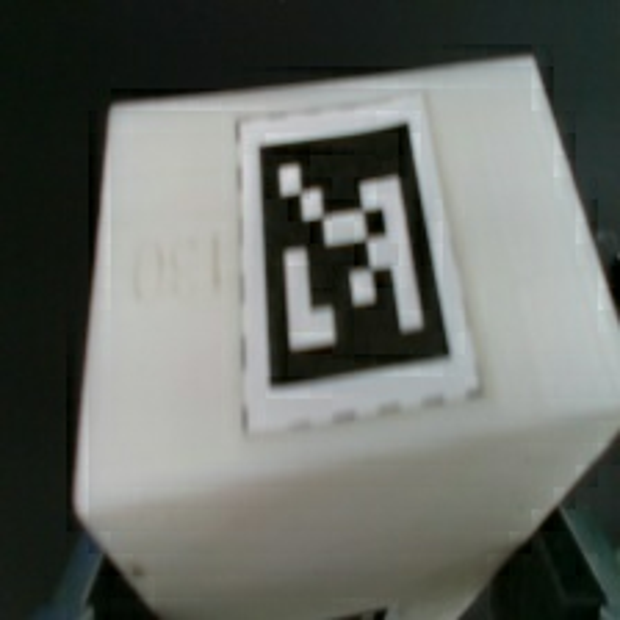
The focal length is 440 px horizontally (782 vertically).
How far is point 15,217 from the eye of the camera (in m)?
0.20

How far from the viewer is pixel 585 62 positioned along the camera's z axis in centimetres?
30.3

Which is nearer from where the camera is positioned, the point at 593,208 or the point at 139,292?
the point at 139,292

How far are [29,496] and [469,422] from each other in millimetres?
179

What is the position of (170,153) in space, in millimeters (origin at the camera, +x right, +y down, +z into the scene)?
(-19, -11, 56)

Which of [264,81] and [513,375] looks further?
[264,81]

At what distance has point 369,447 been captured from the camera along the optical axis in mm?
47

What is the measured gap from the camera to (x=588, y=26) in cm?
31.4

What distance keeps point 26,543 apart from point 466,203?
0.18 m

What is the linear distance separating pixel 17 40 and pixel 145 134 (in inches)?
8.67

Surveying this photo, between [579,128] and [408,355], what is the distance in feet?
0.95

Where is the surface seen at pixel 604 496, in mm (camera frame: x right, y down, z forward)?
(143, 53, 216)

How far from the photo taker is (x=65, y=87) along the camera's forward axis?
22.1cm

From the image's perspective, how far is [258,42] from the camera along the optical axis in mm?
252

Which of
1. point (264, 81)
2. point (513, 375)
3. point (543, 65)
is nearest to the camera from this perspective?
point (513, 375)

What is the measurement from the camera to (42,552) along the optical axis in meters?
0.17

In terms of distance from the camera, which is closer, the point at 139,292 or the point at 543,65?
the point at 139,292

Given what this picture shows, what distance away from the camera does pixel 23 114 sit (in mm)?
212

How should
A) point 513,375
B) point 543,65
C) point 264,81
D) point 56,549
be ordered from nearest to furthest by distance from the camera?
point 513,375 → point 56,549 → point 264,81 → point 543,65

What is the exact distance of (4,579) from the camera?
0.16m

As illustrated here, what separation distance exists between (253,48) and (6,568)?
0.18 meters

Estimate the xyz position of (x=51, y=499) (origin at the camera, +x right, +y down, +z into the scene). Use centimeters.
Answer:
(-10.2, 4.3, 17.0)

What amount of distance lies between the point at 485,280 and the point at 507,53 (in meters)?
0.28
